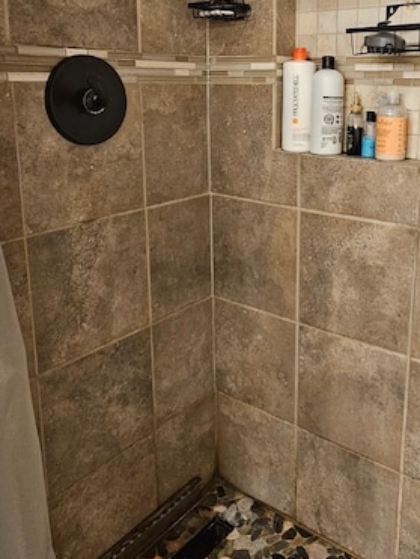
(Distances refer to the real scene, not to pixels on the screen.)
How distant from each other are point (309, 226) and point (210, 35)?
538mm

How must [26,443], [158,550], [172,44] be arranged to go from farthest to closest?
[158,550] > [172,44] > [26,443]

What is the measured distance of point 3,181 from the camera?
96 cm

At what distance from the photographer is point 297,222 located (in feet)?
3.91

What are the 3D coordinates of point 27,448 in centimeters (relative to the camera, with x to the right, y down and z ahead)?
(-28, 25, 93)

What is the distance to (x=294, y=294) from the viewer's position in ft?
4.13

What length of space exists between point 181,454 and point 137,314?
461 mm

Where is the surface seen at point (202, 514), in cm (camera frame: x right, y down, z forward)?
(0, 62, 156)

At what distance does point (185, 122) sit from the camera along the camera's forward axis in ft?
4.03

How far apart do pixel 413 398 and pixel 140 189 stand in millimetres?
762

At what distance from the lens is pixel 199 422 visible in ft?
5.03

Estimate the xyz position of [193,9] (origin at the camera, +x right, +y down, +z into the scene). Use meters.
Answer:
(-0.04, -0.64, 1.12)

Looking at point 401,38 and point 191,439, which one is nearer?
point 401,38

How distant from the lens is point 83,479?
1283 millimetres

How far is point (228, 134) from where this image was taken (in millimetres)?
1256

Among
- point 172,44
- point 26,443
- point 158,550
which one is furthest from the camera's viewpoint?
point 158,550

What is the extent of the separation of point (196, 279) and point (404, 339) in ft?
1.83

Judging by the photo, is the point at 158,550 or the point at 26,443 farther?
the point at 158,550

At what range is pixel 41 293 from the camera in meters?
1.08

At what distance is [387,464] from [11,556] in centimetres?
77

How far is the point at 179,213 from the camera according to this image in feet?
4.23

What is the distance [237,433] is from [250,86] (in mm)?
956

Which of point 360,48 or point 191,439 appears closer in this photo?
point 360,48
